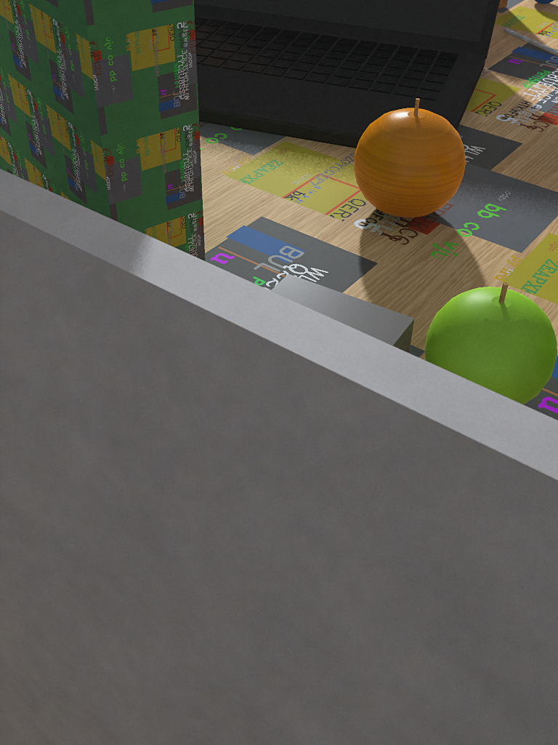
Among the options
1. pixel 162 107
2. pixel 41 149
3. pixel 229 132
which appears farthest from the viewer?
pixel 229 132

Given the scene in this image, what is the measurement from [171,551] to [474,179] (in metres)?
0.377

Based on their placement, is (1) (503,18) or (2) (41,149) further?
(1) (503,18)

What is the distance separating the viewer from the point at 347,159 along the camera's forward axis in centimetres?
61.8

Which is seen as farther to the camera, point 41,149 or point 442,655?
point 41,149

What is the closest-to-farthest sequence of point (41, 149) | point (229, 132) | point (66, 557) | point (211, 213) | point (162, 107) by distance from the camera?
point (162, 107) < point (66, 557) < point (41, 149) < point (211, 213) < point (229, 132)

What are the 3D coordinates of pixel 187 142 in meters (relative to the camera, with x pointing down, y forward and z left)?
(-0.117, 0.423, 0.047)

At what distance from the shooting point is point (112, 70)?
37.6 centimetres

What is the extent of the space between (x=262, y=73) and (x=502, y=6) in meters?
0.346

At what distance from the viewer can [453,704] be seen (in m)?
0.281

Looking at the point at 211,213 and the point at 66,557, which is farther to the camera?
the point at 211,213

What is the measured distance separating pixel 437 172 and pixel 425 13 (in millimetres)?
331

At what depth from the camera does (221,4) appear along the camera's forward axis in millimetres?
816

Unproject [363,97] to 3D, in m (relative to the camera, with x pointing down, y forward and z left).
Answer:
(-0.224, 0.676, -0.069)

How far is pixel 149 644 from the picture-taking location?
1.398 feet

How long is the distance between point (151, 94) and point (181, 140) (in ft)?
0.102

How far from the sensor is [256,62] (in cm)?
72.6

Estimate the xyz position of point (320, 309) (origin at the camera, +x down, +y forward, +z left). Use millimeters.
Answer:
(-31, 412, -20)

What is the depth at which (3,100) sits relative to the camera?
19.15 inches

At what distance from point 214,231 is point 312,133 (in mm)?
151

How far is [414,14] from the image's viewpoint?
76.9 cm

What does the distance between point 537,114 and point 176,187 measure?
1.268 feet

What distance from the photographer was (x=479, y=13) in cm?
75.4
